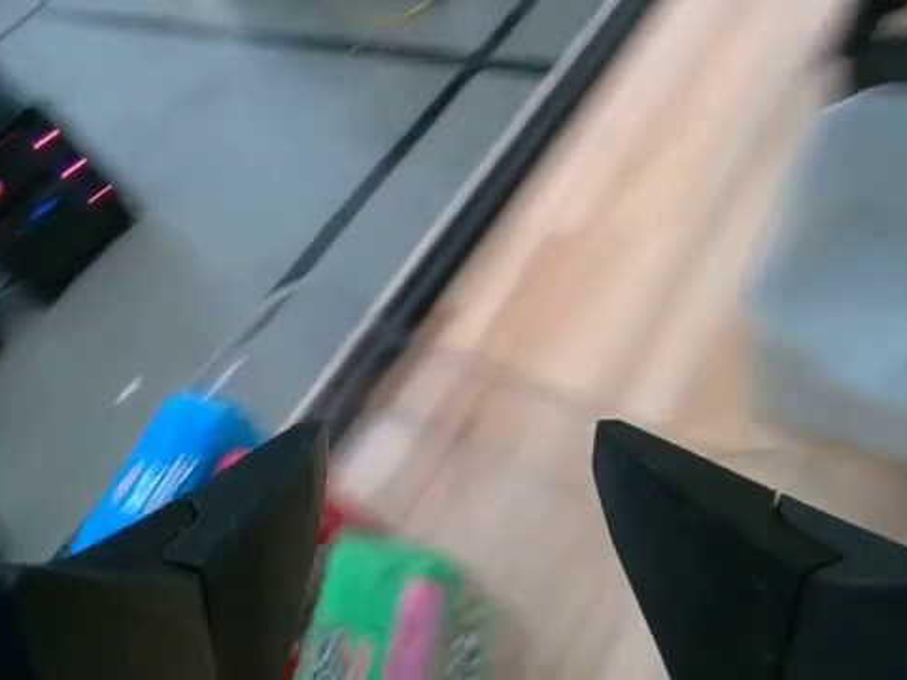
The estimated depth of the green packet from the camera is 166 millimetres.
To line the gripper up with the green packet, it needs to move 13 millimetres left.
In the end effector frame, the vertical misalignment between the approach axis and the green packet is 74 millimetres down.
